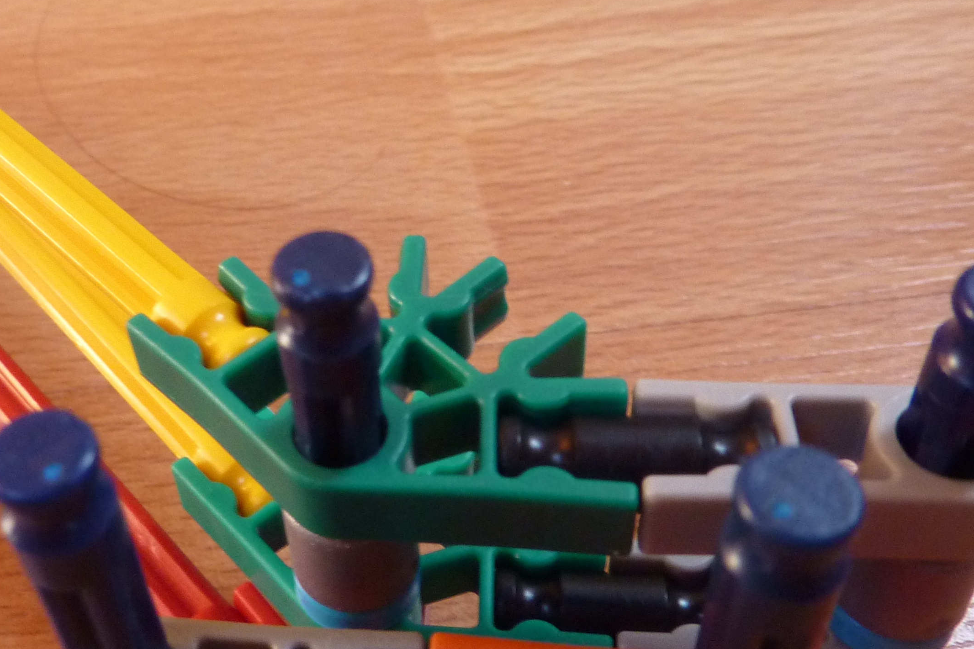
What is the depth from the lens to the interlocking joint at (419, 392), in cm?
8.6
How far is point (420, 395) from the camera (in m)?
0.08
